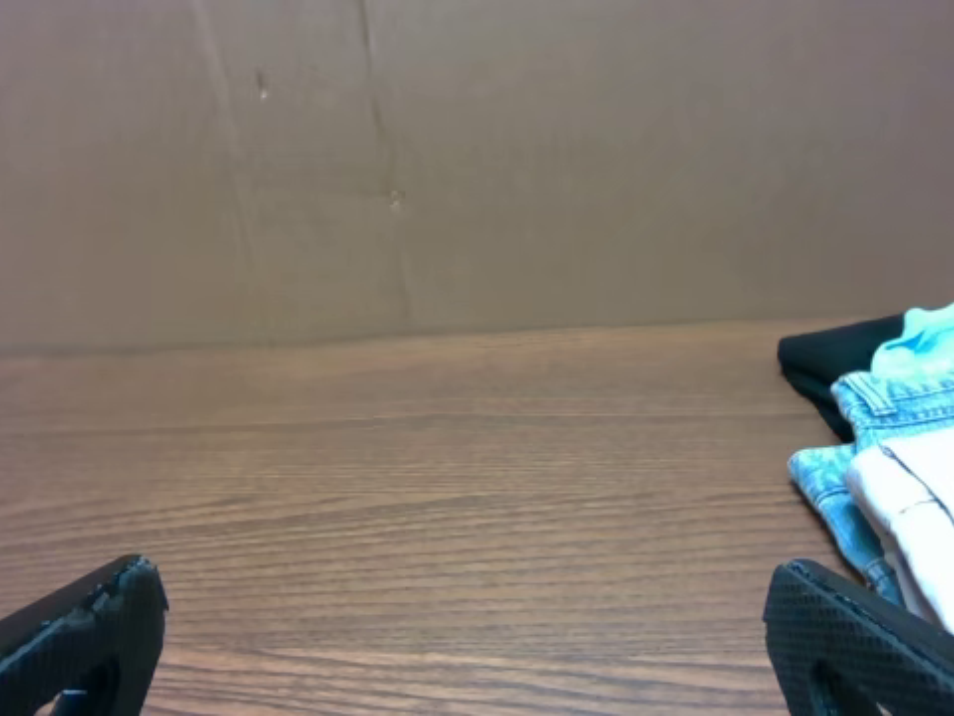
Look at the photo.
Is the denim shorts @ 943,394 on the left or right of the gripper as seen in the photo?
Answer:
right
How far should the end effector advance along its axis to be level with the denim shorts @ 943,394 in cm? Leave out the unit.
Answer:
25.2
